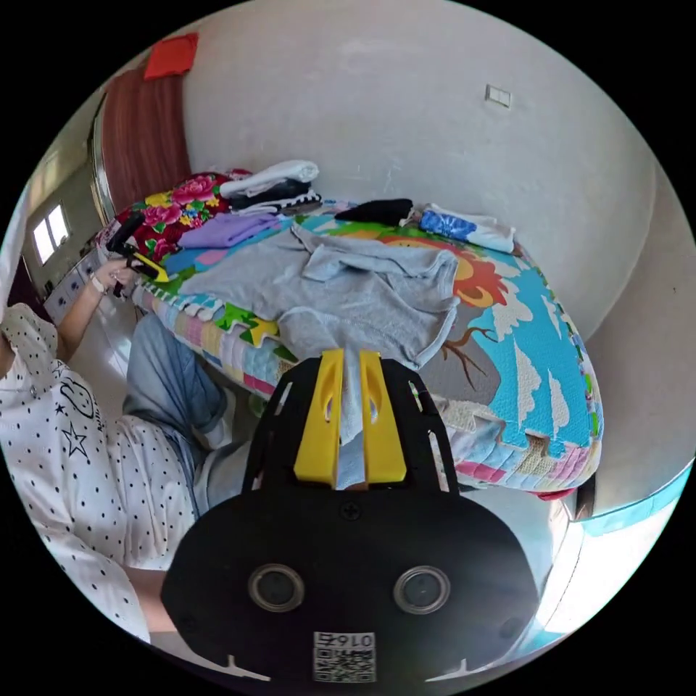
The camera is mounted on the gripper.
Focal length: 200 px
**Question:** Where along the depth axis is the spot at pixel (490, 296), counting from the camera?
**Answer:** 37.8 cm

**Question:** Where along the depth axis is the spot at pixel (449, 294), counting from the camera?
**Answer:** 37.0 cm

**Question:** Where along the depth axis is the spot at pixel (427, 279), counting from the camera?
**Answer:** 39.7 cm

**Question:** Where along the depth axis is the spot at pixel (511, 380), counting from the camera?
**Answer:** 24.4 cm

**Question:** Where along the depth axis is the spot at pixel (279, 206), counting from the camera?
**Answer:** 73.2 cm

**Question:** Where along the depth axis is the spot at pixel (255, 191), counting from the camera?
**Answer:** 69.1 cm

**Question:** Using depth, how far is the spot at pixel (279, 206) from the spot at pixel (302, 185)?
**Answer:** 18.9 cm

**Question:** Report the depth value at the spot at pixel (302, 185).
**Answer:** 77.7 cm

